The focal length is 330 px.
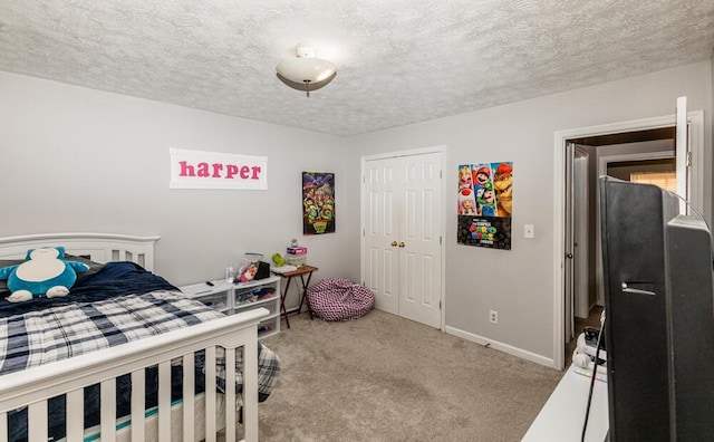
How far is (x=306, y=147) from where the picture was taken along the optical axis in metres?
4.13

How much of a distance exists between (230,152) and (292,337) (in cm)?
204

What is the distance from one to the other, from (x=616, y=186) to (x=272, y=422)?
2295 mm

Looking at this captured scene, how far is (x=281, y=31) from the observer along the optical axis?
1749 millimetres

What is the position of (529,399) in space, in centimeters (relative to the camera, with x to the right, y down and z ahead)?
(124, 128, 238)

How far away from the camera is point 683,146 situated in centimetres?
107

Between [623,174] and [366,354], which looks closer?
[366,354]

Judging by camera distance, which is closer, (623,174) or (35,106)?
(35,106)

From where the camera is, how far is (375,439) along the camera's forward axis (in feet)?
6.51

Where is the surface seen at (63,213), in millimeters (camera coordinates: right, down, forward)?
(-2321, -57, 2613)

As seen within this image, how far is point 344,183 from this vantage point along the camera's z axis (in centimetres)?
458

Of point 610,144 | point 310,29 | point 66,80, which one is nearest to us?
point 310,29

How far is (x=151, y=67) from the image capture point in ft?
7.36

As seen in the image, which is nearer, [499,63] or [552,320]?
[499,63]

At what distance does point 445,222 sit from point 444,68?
169 centimetres

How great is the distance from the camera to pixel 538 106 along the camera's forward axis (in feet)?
9.19

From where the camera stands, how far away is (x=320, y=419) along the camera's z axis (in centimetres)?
216

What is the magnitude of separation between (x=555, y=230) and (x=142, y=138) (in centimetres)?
366

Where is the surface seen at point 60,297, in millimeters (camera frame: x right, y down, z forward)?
(-1854, 478, 2072)

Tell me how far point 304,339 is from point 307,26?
9.08 feet

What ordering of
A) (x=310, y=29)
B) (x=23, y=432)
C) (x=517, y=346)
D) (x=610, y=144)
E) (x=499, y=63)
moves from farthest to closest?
(x=610, y=144)
(x=517, y=346)
(x=499, y=63)
(x=310, y=29)
(x=23, y=432)

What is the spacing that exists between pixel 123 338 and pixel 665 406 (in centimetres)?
181

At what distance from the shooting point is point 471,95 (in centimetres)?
276
